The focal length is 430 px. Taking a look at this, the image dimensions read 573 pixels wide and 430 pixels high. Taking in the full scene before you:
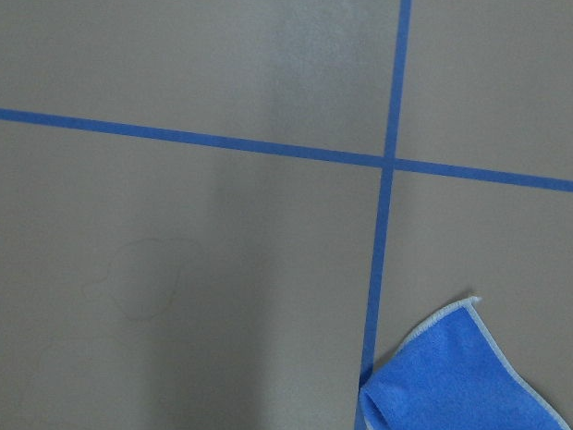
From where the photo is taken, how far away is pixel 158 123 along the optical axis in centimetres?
38.1

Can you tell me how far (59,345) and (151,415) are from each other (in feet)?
0.32

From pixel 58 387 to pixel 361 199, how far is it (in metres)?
0.30

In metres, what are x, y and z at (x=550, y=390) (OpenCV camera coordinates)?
(0.221, 0.147, 0.357)

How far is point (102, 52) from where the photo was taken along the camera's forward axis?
38.9 cm

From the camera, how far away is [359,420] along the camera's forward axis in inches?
13.97

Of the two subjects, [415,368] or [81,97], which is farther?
[81,97]

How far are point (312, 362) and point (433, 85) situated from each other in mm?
265

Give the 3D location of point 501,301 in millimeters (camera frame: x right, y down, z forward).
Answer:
(182, 73, 363)

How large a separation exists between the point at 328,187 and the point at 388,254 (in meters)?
0.08

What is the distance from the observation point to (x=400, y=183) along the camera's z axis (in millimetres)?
374

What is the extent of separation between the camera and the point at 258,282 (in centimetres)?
36.6

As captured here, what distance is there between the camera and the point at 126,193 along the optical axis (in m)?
0.38

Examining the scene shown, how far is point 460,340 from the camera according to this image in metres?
0.36

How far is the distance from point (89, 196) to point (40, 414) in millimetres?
187

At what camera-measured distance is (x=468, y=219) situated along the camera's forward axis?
370 mm

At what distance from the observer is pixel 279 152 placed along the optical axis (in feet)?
1.24

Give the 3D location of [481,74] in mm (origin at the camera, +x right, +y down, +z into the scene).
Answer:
(175, -126, 384)

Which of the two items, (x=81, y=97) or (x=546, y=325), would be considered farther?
(x=81, y=97)

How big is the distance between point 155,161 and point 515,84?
0.33m
